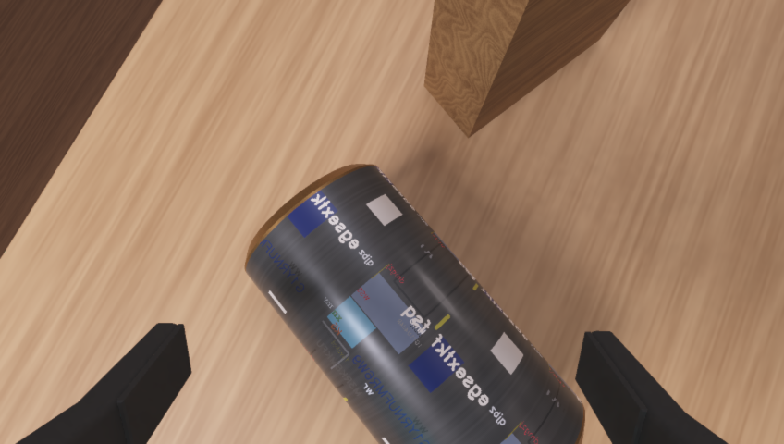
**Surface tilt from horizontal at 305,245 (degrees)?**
10 deg

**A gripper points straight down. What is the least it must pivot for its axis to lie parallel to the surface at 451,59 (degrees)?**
0 deg

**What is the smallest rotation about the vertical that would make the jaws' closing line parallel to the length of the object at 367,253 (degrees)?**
49 deg

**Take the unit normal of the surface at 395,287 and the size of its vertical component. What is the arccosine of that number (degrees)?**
11 deg

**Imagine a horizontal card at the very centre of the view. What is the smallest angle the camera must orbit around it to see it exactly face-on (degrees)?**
10 deg

